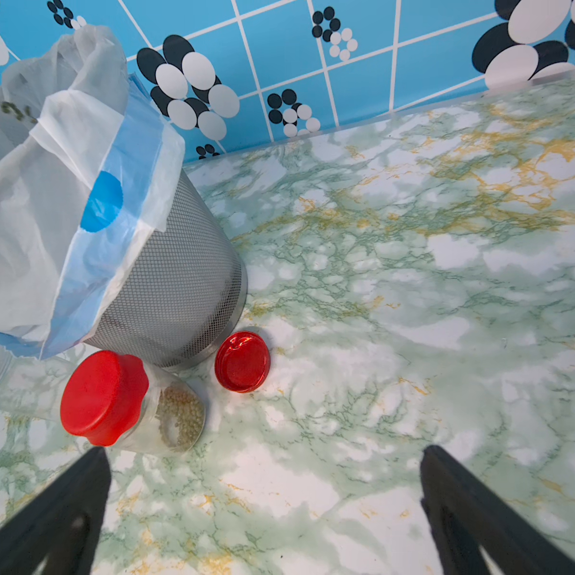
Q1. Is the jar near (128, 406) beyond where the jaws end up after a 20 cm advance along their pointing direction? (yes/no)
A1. no

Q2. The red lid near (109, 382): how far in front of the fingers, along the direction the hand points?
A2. 13.6 cm

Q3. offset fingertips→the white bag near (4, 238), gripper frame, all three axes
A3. 15.2 cm to the left, 2.4 cm up, 11.7 cm forward

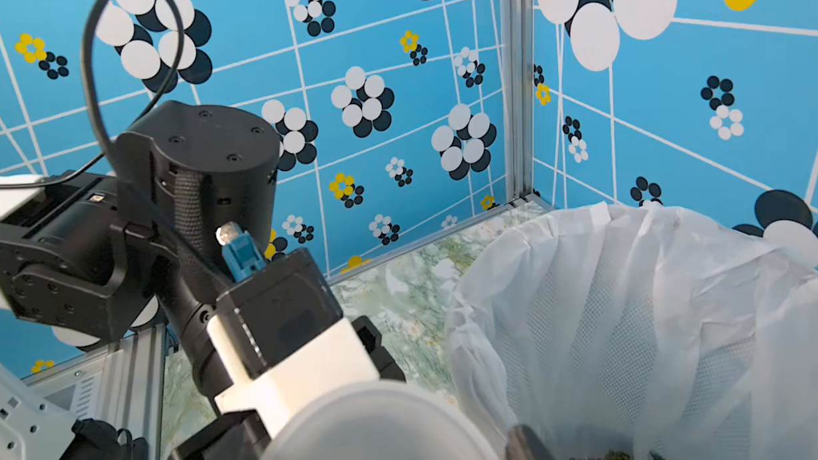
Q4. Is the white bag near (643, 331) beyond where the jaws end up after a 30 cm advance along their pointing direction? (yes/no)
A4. no

